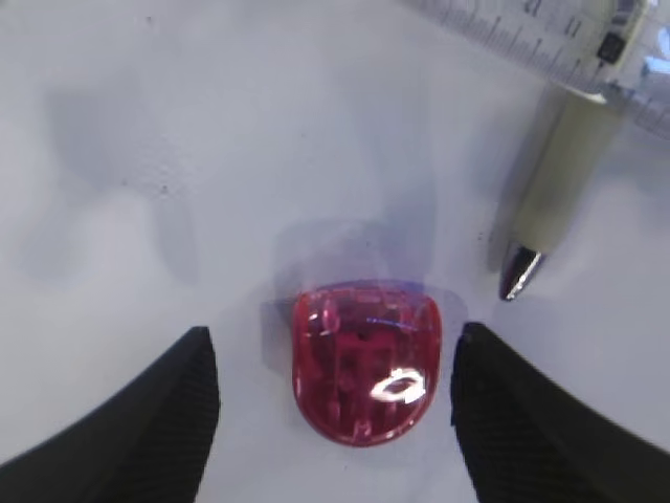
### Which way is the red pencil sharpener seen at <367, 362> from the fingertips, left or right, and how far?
Should be 0.9 centimetres right.

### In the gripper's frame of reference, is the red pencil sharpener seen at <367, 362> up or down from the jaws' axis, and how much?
0.8 centimetres down in the wrist view.

